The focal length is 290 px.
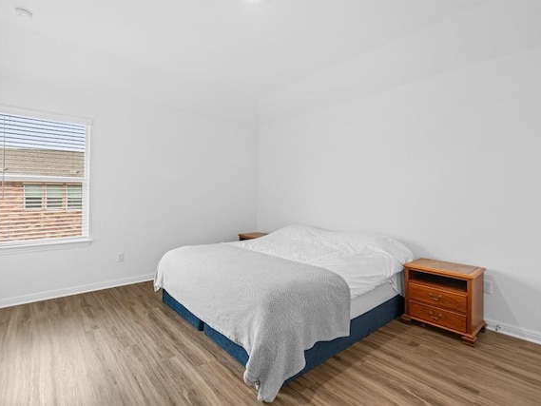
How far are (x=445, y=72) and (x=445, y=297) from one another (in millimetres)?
2136

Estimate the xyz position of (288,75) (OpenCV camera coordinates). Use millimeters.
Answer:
(216, -1526, 3536)

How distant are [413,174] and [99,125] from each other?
12.2 feet

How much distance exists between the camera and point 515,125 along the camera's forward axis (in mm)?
2541

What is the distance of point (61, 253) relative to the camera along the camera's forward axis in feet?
11.0

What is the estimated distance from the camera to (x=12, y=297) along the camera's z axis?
3.08 meters

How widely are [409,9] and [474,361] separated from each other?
2.68 metres

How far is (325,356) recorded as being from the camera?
212 cm

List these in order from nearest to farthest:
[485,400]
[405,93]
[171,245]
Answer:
[485,400]
[405,93]
[171,245]

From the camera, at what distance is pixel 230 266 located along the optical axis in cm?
238

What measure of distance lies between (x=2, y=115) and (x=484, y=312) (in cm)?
511

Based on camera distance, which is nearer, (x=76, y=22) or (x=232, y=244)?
(x=76, y=22)

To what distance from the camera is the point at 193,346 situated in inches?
91.4

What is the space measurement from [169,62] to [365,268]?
9.48ft

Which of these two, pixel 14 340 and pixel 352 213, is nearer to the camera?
pixel 14 340

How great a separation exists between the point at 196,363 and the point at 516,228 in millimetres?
2834

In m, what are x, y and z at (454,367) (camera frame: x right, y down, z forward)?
(1.28, 1.15, 2.07)

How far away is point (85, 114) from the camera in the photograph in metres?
3.48

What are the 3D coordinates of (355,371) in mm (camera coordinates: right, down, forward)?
(579, 1152, 2022)

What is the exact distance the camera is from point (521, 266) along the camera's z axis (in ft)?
8.28

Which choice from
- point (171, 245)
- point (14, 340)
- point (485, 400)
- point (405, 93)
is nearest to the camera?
point (485, 400)

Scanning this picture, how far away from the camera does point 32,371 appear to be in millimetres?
1967

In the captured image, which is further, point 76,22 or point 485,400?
point 76,22
